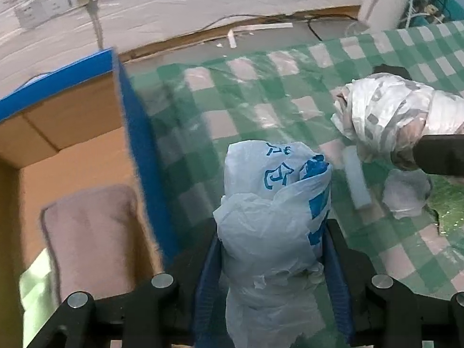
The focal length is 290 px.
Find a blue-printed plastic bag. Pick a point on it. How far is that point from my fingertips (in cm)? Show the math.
Where the fingertips would meet: pixel (269, 226), depth ~ 13.1 cm
Blue-printed plastic bag: pixel (270, 217), depth ~ 9.7 cm
Ahead = object depth - fingertip depth = 9.7 - 13.1 = -3.4 cm
Right of the fingertips ~ 0.1 cm
Down from the fingertips ~ -1.2 cm
Total distance = sqrt(ahead**2 + right**2 + down**2) = sqrt((-3.4)**2 + 0.1**2 + (-1.2)**2) = 3.6 cm
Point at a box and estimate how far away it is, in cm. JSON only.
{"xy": [72, 131], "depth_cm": 27.6}
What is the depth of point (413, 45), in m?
0.419
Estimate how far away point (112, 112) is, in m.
0.285
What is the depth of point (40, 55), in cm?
66.9
